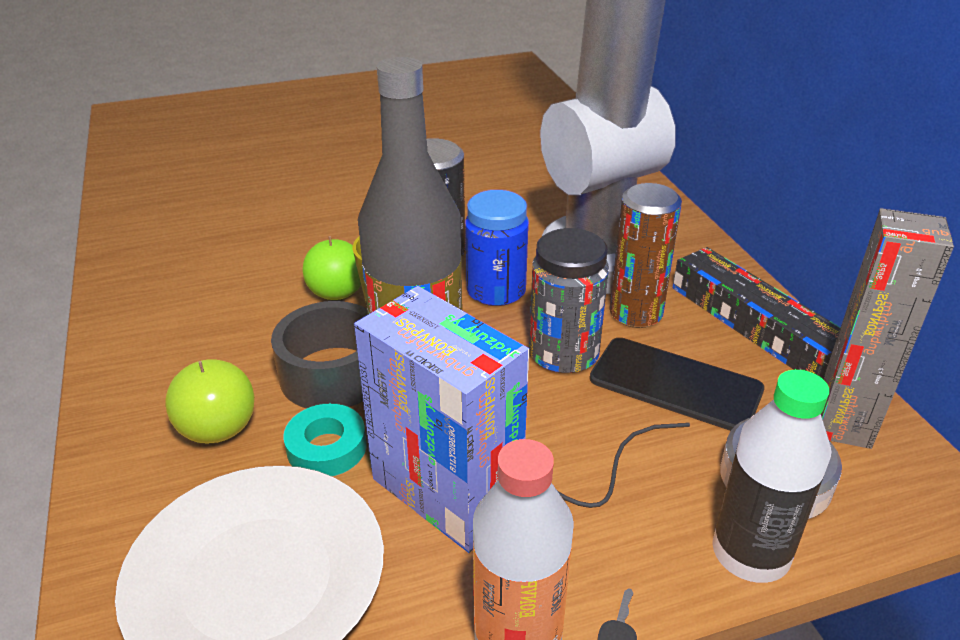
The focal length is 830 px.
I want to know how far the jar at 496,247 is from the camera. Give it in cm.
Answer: That's 79.2 cm.
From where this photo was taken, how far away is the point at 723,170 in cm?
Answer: The camera is 128.2 cm from the point at 723,170.
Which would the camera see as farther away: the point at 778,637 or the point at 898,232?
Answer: the point at 778,637
